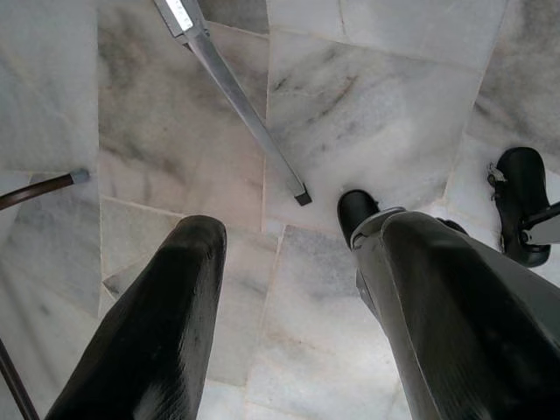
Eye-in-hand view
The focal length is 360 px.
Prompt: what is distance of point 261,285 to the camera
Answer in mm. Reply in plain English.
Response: The distance from the camera to point 261,285 is 669 mm.

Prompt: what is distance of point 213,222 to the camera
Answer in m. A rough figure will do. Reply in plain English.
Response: In camera coordinates, point 213,222 has a depth of 0.10 m.

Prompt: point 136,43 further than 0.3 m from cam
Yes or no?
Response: yes

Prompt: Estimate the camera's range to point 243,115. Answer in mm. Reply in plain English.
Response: The depth of point 243,115 is 432 mm.

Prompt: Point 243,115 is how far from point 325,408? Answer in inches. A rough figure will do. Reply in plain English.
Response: distance from point 325,408 to point 243,115 is roughly 23 in

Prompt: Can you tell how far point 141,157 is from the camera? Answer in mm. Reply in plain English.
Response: Along the camera's viewing axis, point 141,157 is 661 mm out.

